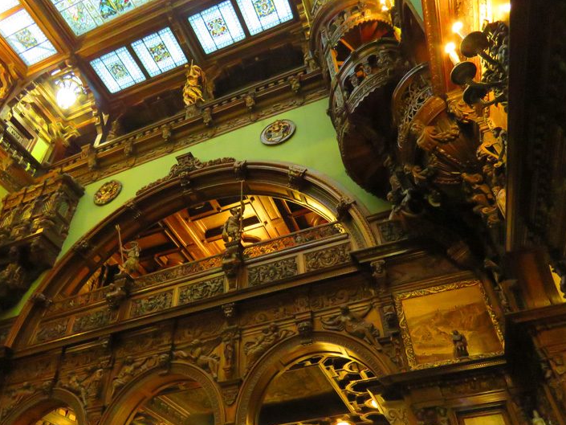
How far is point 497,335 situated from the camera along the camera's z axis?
5.57 m

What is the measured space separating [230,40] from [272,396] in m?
10.0

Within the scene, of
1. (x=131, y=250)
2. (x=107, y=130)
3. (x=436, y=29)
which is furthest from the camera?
(x=107, y=130)

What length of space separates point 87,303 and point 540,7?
886 centimetres

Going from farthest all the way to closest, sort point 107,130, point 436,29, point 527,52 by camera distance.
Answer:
point 107,130 > point 436,29 > point 527,52

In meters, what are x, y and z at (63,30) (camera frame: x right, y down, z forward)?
(-6.62, -5.48, 12.95)

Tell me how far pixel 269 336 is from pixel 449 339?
2.59m

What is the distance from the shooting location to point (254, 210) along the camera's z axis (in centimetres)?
1135

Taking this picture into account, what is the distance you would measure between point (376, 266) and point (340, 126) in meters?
2.47

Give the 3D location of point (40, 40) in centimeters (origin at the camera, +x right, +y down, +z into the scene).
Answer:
(-744, -527, 1312)

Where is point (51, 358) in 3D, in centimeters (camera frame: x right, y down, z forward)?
(-437, 276, 810)

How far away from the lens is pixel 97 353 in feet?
25.7

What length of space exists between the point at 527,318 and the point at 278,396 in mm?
7142

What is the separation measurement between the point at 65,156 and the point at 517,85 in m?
14.6

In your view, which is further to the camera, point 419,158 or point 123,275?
point 123,275

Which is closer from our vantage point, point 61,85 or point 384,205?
point 384,205

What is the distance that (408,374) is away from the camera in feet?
17.5

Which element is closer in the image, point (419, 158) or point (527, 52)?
point (527, 52)

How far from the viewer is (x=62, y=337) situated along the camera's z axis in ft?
26.9

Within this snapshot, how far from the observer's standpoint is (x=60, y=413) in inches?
356

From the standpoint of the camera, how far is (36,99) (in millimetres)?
14271

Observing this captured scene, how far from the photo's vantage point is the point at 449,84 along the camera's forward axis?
503cm

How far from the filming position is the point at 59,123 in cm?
1487
